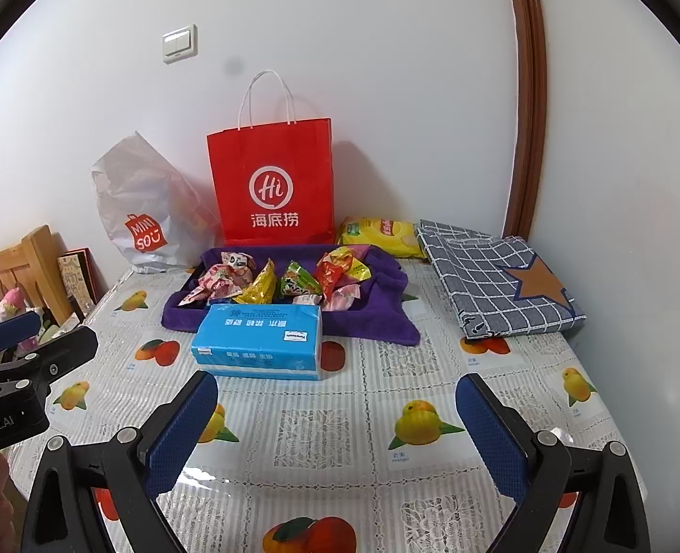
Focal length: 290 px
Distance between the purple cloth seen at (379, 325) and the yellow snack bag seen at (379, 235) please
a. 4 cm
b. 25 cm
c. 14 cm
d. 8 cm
b

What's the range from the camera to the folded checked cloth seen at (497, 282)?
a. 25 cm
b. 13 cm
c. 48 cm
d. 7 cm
c

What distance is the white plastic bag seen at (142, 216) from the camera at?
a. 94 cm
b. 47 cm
b

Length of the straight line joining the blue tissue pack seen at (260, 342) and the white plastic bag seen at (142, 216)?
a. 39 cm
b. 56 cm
a

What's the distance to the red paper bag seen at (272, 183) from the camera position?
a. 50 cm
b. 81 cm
a

